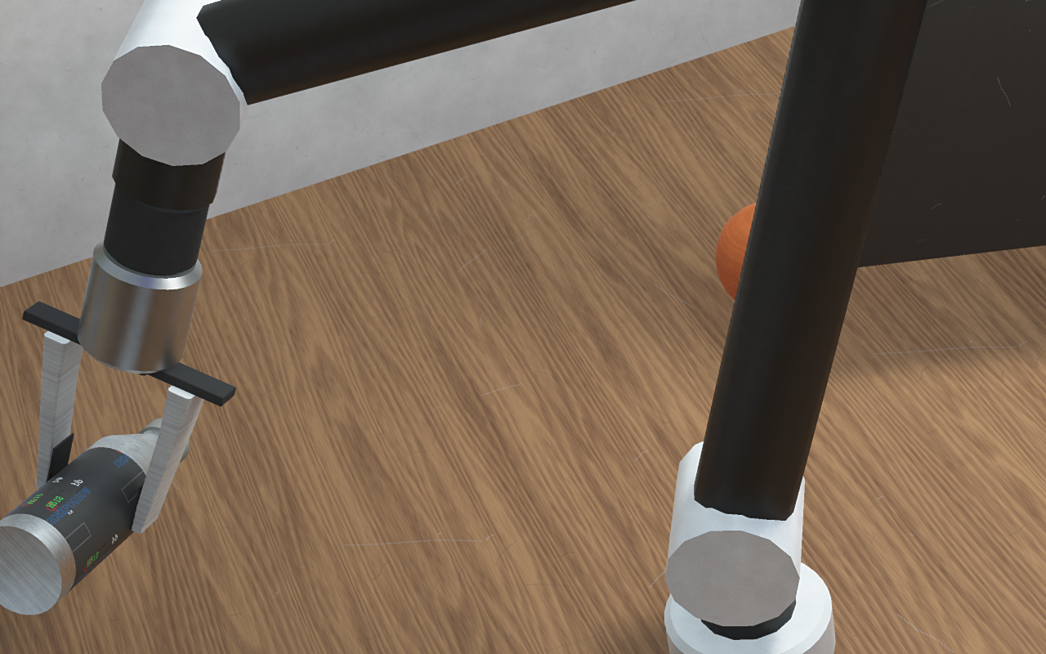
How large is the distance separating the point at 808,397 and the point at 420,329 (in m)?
0.495

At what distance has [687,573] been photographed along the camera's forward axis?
1207mm

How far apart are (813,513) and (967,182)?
0.221 m

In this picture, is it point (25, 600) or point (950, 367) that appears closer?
point (25, 600)

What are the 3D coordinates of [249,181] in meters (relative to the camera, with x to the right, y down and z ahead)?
(-0.245, -0.130, 2.014)

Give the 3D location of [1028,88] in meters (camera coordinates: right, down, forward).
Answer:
(0.295, -0.139, 1.312)

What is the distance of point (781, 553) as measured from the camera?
3.902 feet

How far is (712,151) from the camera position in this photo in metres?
1.710

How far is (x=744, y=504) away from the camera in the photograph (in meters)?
1.188

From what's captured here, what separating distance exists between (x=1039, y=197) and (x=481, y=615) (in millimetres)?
420

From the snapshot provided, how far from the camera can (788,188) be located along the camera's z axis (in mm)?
1067

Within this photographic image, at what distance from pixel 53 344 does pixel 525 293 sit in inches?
17.64

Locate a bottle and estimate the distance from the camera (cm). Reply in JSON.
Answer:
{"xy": [73, 521], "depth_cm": 122.6}

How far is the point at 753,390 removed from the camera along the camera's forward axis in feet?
3.744

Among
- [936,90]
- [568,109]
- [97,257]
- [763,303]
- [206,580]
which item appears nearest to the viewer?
[763,303]

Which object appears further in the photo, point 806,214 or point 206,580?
point 206,580

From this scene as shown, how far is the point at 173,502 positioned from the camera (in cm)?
148.1

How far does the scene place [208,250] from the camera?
1714 millimetres
